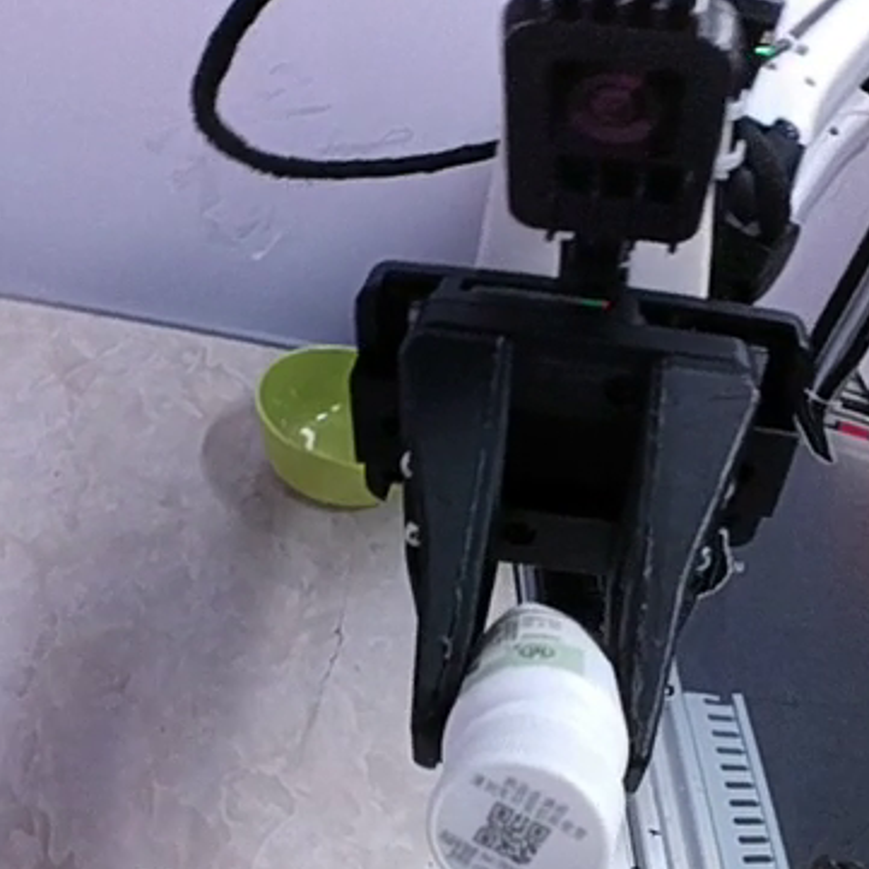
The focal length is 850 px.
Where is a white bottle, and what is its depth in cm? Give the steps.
Position in the image: (525, 810)
Edges: (442, 741), (622, 778)
Size in pixels = sqrt((622 - 442)^2 + (778 - 741)^2) = 184 px
Actual size ≈ 2.4 cm
Depth = focal length * actual size / size in pixels = 850 * 2.4 / 184 = 11.1 cm
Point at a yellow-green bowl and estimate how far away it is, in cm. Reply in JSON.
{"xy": [302, 391], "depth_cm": 50.4}
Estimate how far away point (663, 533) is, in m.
0.139
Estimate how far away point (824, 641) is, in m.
0.522
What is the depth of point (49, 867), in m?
0.285
